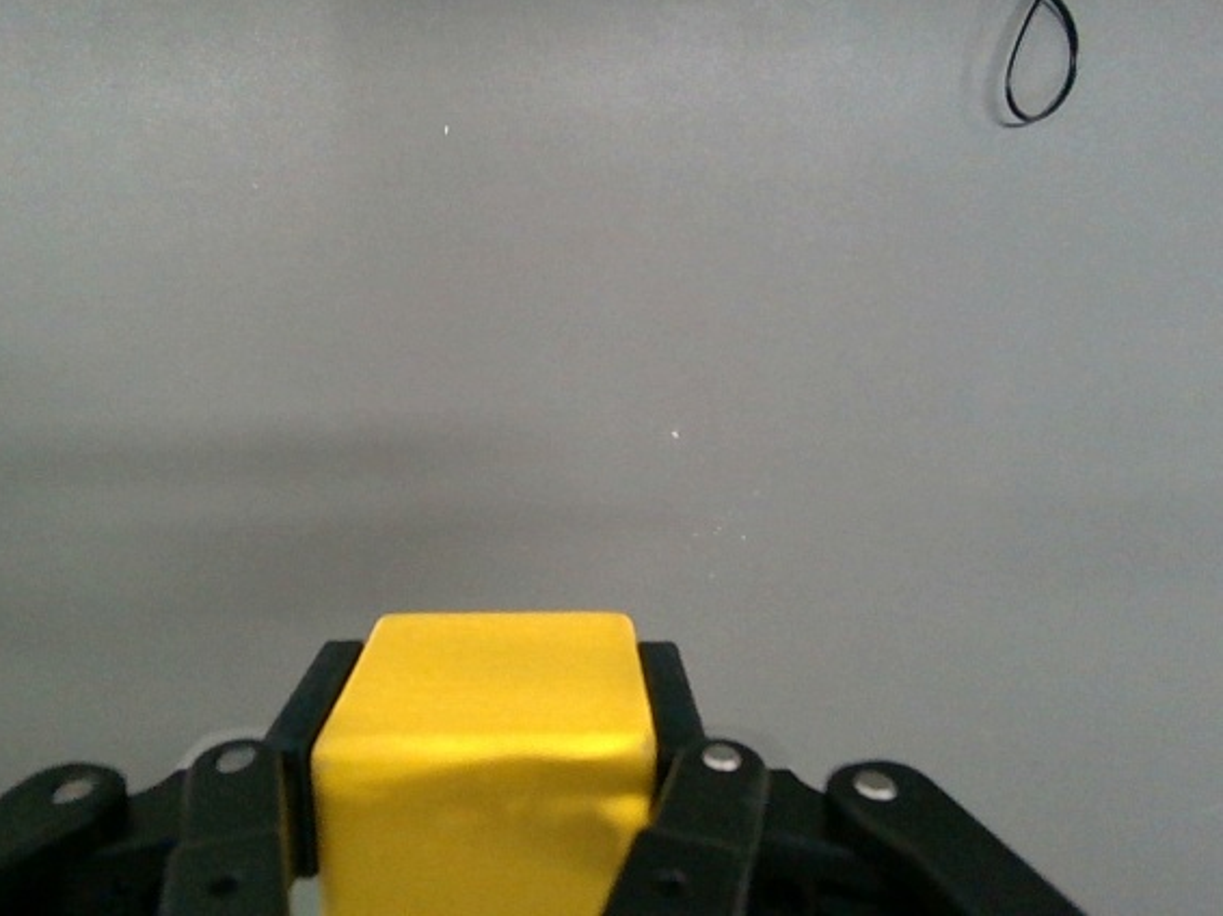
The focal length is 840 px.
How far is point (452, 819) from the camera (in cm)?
11.4
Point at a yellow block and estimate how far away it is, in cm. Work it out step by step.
Location: (485, 752)
Endpoints: (312, 764), (653, 764)
Size in pixels = 653 - 312 = 341 px
True size ≈ 4.7 cm
Depth = focal length * true size / size in pixels = 840 * 4.7 / 341 = 11.6 cm
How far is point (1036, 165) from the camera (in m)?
0.495
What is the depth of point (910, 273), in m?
0.511
